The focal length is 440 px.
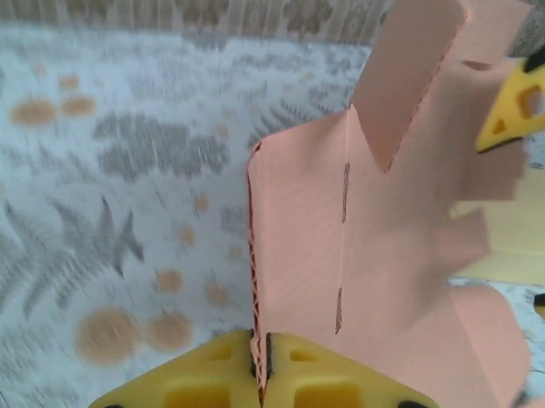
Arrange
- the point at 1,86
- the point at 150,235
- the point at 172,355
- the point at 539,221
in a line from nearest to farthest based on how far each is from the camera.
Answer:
1. the point at 172,355
2. the point at 150,235
3. the point at 539,221
4. the point at 1,86

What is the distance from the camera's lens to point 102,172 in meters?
0.372

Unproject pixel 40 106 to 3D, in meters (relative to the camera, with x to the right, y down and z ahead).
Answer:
(-0.224, -0.094, 0.407)

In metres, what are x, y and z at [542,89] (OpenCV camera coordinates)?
(0.096, -0.041, 0.158)

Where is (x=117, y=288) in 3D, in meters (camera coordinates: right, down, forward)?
(-0.112, 0.061, 0.309)

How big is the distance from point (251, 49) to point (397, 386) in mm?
522

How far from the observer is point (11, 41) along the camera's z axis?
46.1 cm

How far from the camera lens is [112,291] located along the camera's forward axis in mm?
307

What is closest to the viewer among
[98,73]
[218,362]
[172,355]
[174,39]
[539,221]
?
[218,362]

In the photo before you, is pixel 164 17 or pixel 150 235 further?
pixel 164 17

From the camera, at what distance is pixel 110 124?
410mm

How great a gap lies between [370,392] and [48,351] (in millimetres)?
268

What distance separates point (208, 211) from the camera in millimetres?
368

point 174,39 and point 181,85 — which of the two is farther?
point 174,39

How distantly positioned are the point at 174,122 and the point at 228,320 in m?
0.214

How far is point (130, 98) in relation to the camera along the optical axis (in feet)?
1.439

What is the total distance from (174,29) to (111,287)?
1.270ft

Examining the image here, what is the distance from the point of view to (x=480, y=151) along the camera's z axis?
182mm

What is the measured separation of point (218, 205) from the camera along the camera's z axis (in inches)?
14.76

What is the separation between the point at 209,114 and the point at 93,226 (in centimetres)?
17.4

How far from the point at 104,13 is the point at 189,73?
0.155 m

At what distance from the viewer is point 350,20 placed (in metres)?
0.602

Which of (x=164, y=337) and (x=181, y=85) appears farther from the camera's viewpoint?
(x=181, y=85)
